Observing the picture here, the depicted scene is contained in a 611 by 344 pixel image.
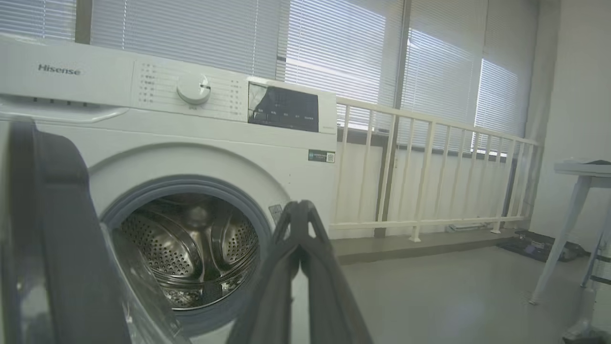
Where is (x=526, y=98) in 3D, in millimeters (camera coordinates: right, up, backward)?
(2231, 677, -2266)

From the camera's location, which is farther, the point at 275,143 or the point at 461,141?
the point at 461,141

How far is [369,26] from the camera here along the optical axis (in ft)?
5.155

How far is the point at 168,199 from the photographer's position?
398 mm

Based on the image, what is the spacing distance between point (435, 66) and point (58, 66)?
2.124m

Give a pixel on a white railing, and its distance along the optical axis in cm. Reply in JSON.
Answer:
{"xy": [429, 172], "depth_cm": 172.9}

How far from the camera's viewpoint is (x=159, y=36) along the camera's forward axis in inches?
39.58

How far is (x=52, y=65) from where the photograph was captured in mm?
323

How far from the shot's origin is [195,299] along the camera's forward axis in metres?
0.459

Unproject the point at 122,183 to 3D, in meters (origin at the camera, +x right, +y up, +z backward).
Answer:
(-0.277, -0.028, -0.347)

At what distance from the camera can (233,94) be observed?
0.430 m

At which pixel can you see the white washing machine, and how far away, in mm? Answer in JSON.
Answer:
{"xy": [296, 143], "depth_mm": 475}

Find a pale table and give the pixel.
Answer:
(584, 170)

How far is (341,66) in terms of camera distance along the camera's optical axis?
59.75 inches

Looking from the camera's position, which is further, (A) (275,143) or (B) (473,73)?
(B) (473,73)

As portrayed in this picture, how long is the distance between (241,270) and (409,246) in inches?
60.47

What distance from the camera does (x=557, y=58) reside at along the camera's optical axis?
203.0 cm

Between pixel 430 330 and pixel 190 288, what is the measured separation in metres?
0.977

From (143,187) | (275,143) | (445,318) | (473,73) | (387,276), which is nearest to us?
(143,187)

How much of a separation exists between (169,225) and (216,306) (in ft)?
0.627
